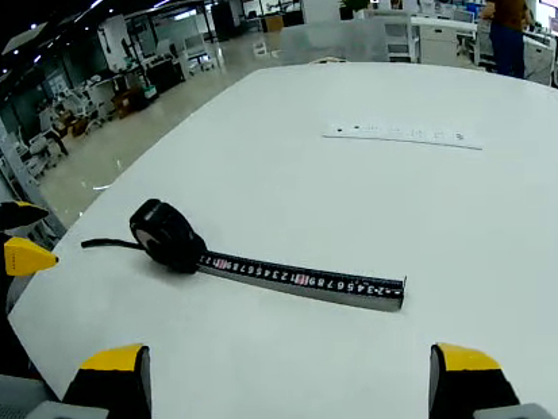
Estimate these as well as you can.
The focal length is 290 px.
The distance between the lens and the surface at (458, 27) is 220.0 centimeters.
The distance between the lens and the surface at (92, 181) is 256.5 centimeters.
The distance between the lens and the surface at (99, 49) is 463.8 centimeters.
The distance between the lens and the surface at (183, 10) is 490.1 centimeters.
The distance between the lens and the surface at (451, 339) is 20.0 centimeters.
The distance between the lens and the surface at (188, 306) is 29.0 centimeters.
